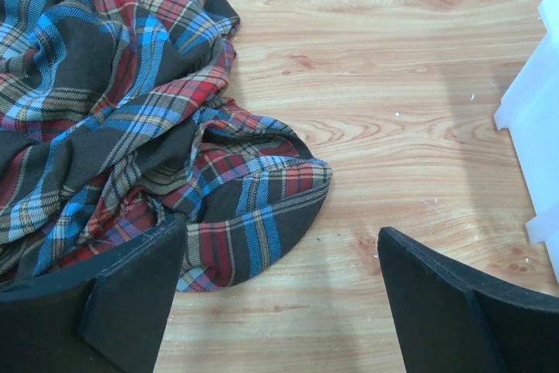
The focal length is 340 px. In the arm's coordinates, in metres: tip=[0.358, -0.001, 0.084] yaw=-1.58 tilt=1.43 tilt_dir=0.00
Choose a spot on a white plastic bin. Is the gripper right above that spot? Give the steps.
White plastic bin: pixel (550, 113)
Going straight down, the gripper lands at: (293, 279)
Error right in the picture ≈ 0.159 m
Error up in the picture ≈ 0.084 m
Picture right, in the arm's axes = (cos(yaw), sin(yaw)) = (cos(-1.58), sin(-1.58)) = (-0.009, -1.000)
Picture up, in the arm's axes = (-sin(yaw), cos(yaw)) = (1.000, -0.009)
Move = error right × picture right + error up × picture up = 0.159 × (-0.009, -1.000) + 0.084 × (1.000, -0.009) = (0.083, -0.160) m
Target = tip + move = (0.358, -0.001) + (0.083, -0.160) = (0.441, -0.161) m
Distance to move = √(0.083² + (-0.160)²) = 0.180 m
Lined up (within 0.02 m)? 0.180 ≥ 0.02, so no
